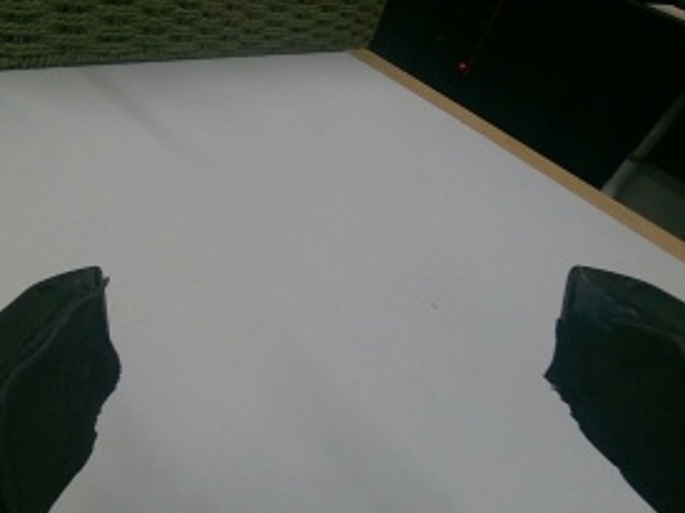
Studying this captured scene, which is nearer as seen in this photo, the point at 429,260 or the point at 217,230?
the point at 217,230

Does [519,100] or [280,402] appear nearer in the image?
[280,402]

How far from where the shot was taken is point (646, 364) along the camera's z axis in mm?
79

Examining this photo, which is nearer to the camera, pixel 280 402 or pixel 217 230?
pixel 280 402

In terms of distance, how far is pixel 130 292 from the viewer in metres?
0.202

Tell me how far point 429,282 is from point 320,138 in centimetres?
13.8

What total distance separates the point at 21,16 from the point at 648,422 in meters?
0.338

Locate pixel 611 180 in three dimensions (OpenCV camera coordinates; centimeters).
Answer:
(75.1, -21.4, 161.2)

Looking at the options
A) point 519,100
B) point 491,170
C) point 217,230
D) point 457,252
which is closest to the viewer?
point 217,230

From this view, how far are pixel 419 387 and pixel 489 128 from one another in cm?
39.5

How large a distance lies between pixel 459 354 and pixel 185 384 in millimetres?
123

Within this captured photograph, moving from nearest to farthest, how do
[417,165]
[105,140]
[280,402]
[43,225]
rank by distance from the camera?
[280,402]
[43,225]
[105,140]
[417,165]

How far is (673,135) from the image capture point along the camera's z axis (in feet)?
5.010

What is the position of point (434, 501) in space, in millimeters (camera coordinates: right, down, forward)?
(30, 81, 182)

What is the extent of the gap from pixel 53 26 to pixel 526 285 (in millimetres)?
307

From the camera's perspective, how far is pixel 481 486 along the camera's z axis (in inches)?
7.63

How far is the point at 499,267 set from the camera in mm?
315

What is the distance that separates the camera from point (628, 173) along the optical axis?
62.64 inches

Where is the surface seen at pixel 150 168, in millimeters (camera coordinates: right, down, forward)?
(-98, -45, 269)

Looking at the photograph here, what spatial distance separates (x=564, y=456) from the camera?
0.219 meters

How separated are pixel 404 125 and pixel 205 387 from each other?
0.998 ft

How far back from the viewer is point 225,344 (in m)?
0.200

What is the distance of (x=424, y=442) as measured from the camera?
7.86 inches
